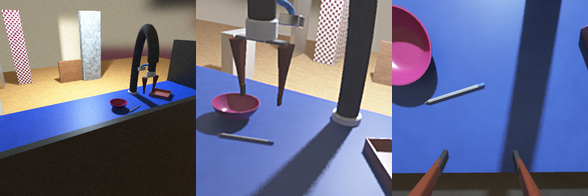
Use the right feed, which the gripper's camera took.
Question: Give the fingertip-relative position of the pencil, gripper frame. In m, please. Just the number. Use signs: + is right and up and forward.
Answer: [-0.062, 0.048, 0.136]

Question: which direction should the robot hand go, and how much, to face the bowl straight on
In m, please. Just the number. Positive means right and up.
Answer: [-0.184, 0.147]

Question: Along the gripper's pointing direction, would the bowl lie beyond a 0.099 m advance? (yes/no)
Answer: Yes

